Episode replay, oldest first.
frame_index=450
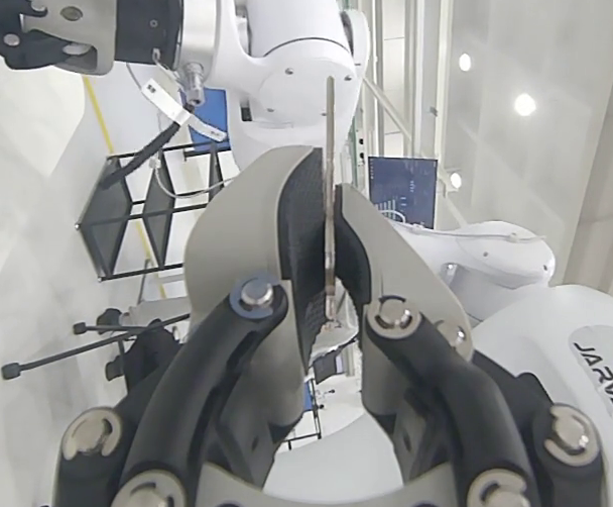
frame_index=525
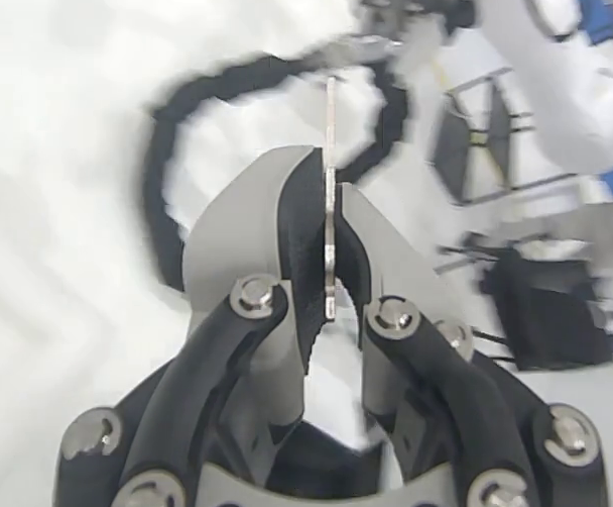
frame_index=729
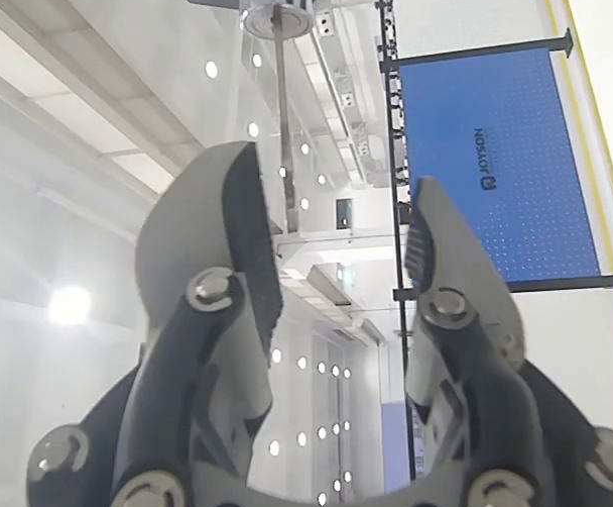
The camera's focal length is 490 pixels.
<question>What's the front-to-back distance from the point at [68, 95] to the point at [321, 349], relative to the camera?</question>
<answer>81.0cm</answer>
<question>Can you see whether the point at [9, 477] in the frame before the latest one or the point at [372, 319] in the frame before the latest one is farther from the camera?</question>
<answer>the point at [9, 477] in the frame before the latest one</answer>
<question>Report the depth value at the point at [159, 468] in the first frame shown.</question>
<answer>7.1cm</answer>
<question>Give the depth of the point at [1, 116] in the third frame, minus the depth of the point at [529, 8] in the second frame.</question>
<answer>440.1cm</answer>
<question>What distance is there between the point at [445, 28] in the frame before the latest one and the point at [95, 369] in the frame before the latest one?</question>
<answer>30.0cm</answer>
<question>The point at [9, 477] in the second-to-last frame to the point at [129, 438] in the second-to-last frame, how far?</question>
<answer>23.2cm</answer>
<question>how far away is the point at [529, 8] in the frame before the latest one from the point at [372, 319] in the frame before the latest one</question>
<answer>37.6cm</answer>
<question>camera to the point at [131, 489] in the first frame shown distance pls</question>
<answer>6.8cm</answer>
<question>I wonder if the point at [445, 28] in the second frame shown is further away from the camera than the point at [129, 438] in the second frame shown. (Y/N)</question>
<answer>Y</answer>
